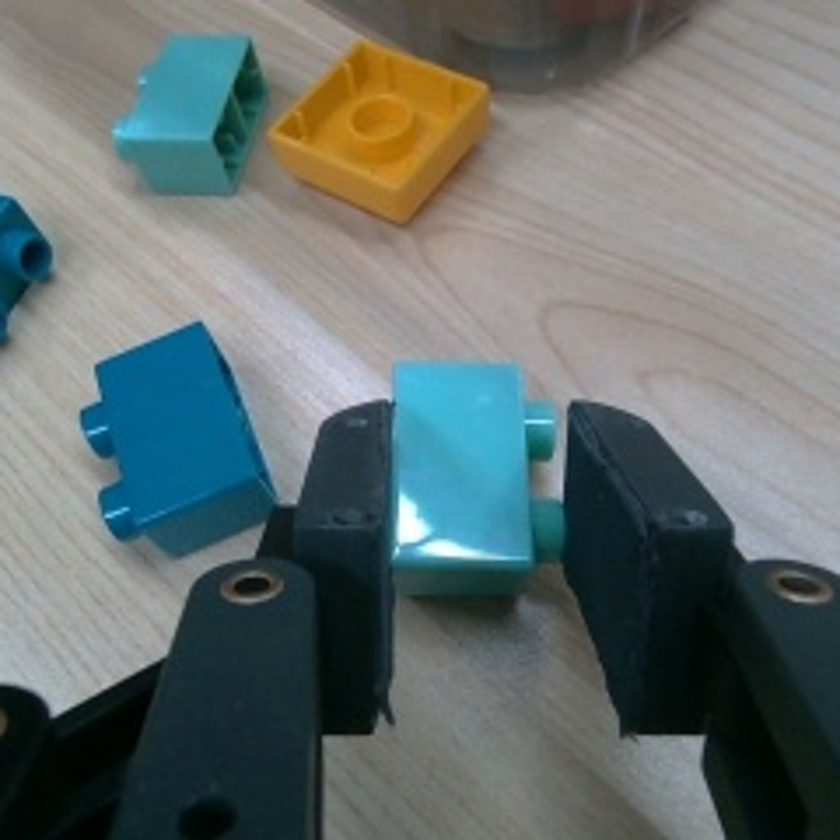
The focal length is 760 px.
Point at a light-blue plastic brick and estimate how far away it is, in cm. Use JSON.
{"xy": [190, 127], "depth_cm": 14.8}
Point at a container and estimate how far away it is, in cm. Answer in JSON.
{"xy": [537, 43], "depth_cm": 15.0}
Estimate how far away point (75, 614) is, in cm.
12.0
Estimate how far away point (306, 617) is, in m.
0.063
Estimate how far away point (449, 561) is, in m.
0.088
